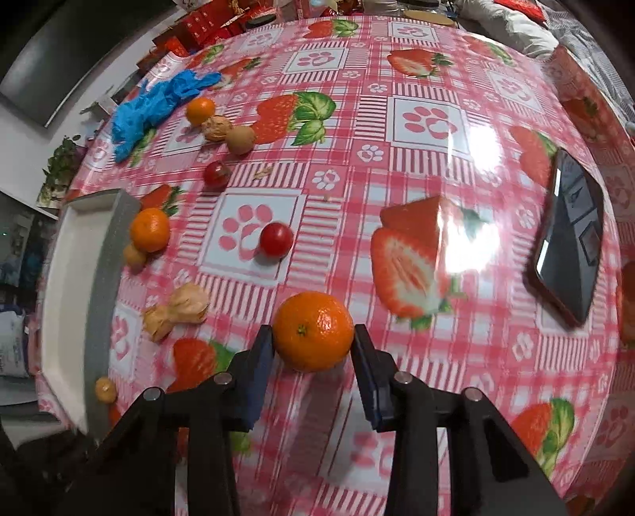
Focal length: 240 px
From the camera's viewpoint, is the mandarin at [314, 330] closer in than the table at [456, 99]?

Yes

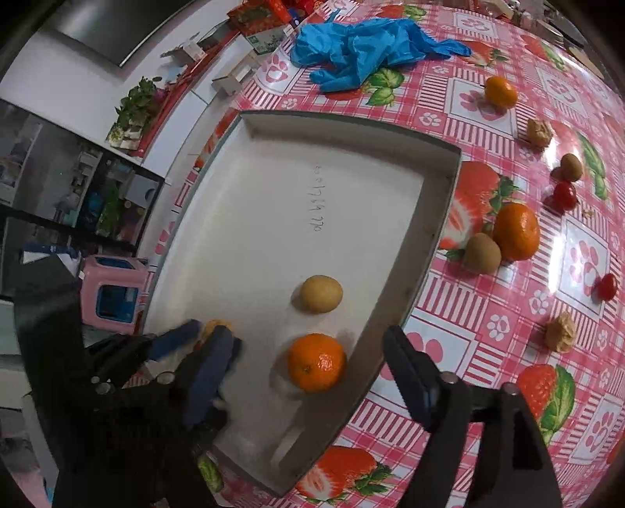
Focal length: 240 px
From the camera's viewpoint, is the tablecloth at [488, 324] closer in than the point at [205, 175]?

Yes

